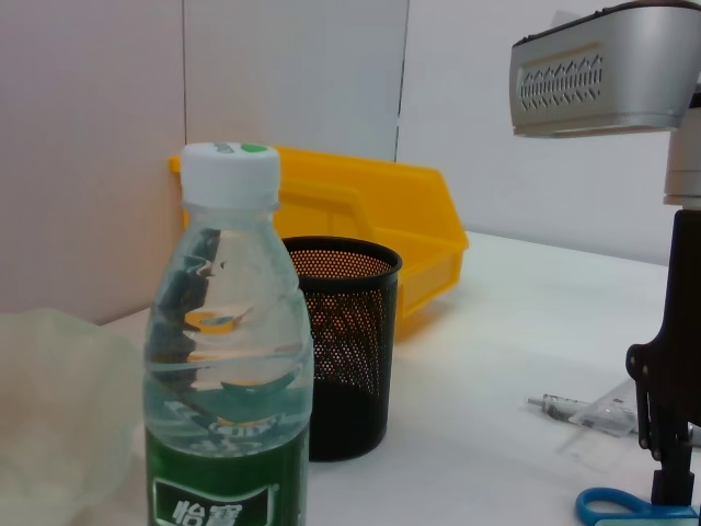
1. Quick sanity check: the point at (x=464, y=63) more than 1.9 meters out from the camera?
no
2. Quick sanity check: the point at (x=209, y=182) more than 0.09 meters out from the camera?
yes
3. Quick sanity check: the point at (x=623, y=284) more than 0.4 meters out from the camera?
yes
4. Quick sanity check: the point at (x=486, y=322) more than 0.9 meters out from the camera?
no
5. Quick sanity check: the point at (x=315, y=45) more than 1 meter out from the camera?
no
